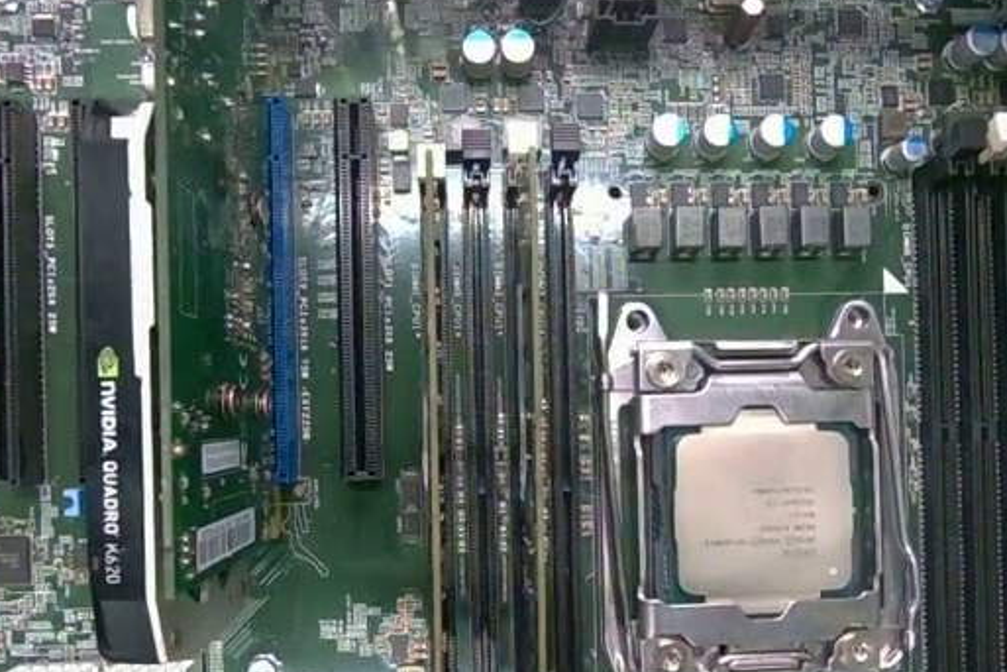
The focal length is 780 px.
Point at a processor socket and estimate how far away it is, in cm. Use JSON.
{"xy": [762, 511], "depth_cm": 18.6}
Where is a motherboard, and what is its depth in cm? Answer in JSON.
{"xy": [332, 671], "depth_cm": 18.9}
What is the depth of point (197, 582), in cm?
12.8
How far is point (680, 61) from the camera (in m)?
0.19
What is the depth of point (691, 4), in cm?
19.4
